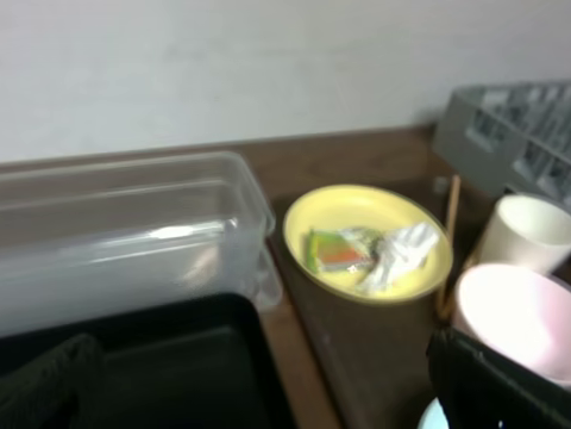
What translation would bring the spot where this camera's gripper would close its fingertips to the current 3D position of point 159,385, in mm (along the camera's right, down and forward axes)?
(-95, 105, 211)

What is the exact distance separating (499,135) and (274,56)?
1.087ft

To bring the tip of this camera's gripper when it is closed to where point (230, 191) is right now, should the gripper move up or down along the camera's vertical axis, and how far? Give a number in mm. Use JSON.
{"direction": "up", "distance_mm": 59}

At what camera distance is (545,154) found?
479 millimetres

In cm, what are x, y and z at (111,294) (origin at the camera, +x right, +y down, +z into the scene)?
(-14.2, 6.5, 30.5)

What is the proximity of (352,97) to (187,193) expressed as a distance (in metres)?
0.36

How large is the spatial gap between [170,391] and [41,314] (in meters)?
0.12

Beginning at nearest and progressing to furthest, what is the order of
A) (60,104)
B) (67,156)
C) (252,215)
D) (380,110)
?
1. (252,215)
2. (60,104)
3. (67,156)
4. (380,110)

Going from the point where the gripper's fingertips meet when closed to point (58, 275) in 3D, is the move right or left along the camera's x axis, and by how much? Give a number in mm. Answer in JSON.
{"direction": "left", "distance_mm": 161}

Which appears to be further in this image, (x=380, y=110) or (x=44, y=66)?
(x=380, y=110)

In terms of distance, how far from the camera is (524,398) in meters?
0.07

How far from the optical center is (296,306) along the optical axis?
1.243 ft

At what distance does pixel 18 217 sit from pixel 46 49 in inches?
9.17

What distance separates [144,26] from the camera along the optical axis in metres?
0.49

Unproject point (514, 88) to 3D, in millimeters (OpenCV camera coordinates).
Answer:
(375, -206, 654)

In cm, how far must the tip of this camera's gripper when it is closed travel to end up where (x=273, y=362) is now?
21.8

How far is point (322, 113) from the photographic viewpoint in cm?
65.3

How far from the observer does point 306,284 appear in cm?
40.6

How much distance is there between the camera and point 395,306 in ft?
1.29

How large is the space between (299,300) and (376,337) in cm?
8.0

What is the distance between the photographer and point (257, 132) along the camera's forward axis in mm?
636

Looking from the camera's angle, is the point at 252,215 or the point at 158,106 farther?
the point at 158,106

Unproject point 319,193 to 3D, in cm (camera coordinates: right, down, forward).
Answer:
(4.3, -2.7, 50.2)

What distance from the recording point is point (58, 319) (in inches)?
11.97

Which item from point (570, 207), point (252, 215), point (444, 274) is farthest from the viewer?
point (570, 207)

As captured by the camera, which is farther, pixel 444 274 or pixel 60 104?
pixel 60 104

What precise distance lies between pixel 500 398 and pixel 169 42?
0.55 m
